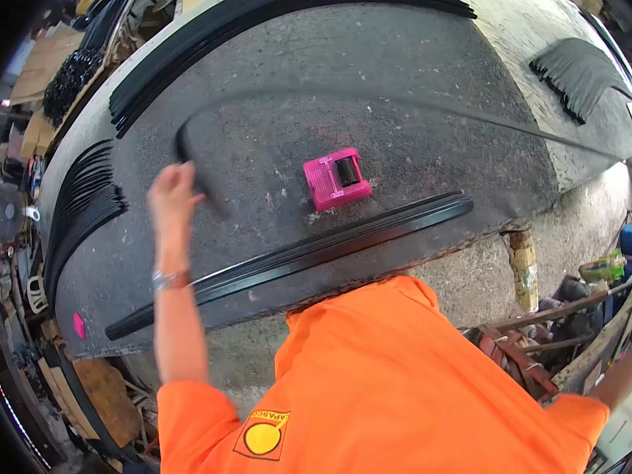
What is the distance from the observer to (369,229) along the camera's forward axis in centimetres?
47.2

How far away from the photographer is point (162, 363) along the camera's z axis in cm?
27.2

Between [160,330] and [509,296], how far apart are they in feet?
5.64

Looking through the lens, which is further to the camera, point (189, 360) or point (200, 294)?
point (200, 294)

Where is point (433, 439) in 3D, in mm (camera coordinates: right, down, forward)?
(95, 172, 134)

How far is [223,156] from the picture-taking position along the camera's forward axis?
0.53m

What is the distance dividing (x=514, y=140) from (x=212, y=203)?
2.403ft

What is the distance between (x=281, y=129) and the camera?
503 millimetres

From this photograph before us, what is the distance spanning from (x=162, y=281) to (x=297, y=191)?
1.035 ft

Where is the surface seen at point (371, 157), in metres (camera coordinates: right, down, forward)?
(0.110, -0.162, 0.468)

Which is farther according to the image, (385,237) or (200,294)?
(200,294)

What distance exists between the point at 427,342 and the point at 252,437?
24.0 centimetres

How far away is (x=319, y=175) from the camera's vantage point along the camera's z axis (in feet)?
1.49

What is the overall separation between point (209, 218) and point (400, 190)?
42.5 cm

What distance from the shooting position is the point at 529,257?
1.683ft

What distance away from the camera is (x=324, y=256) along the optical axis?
0.49 meters

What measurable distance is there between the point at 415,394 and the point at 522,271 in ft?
2.12

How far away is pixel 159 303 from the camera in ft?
0.93

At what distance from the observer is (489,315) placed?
1.19 meters

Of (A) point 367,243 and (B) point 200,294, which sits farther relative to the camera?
(B) point 200,294

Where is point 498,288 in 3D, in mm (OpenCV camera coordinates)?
(1132, 315, 1178)
